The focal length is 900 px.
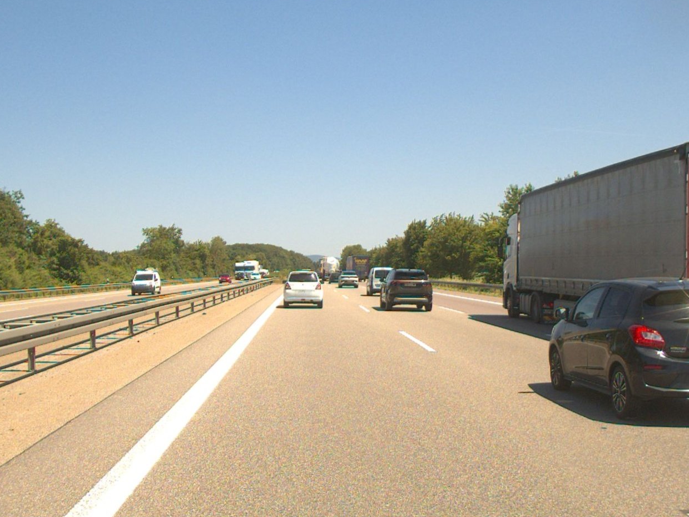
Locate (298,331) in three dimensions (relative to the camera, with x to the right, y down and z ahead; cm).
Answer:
(-116, 178, 2273)

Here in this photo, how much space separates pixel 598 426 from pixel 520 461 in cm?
209

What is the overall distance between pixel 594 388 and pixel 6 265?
224 ft

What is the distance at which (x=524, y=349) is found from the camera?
18.3 meters

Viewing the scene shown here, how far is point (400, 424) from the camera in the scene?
9157 millimetres

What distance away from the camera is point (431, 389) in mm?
11876

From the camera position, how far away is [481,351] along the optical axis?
17606 mm

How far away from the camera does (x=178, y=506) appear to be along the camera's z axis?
5.85 meters

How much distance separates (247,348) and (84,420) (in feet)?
28.3

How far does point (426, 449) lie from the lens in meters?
7.81

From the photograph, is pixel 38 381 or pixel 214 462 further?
pixel 38 381

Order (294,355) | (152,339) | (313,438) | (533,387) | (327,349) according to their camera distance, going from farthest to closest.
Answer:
(152,339) > (327,349) > (294,355) > (533,387) > (313,438)

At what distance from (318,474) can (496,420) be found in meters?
3.13

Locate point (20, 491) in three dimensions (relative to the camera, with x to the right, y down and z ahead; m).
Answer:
(-2.28, 1.56, 6.26)

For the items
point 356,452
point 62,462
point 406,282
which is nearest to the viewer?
point 62,462

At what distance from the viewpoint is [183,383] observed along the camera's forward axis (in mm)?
12300

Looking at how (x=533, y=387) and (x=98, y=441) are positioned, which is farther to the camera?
(x=533, y=387)

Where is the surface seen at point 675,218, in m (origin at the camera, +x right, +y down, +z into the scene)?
(6.72, -0.76, 18.40)

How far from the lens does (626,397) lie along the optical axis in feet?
32.4

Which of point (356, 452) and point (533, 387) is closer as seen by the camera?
point (356, 452)

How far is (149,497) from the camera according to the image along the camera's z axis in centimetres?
607

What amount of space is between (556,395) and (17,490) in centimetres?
723

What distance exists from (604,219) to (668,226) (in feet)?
12.6
